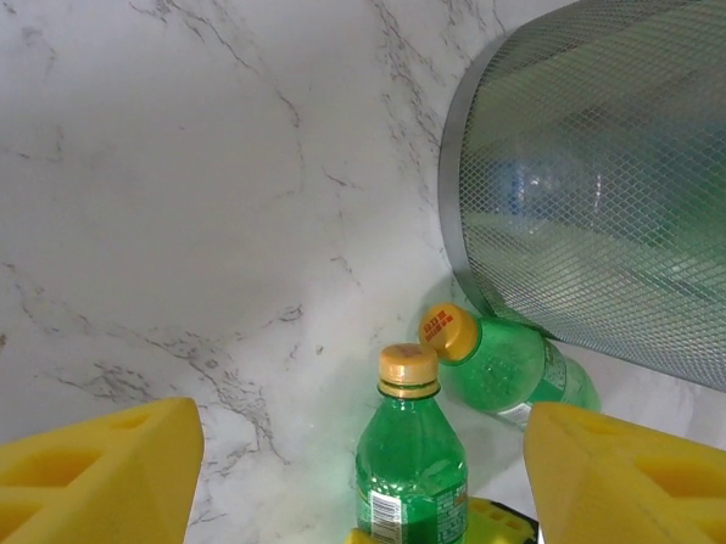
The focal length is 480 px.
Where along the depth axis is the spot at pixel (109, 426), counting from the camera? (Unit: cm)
Roughly 8.0 cm.
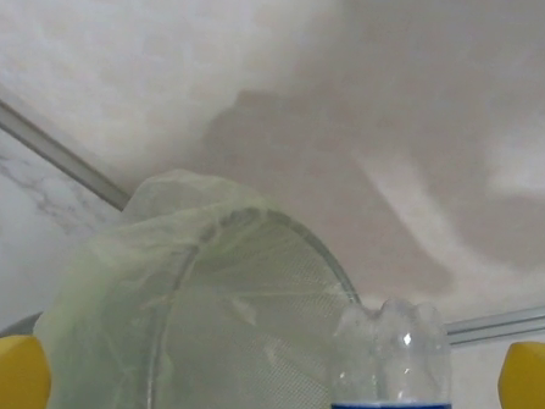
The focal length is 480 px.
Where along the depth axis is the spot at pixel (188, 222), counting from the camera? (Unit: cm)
Roughly 27.7 cm.
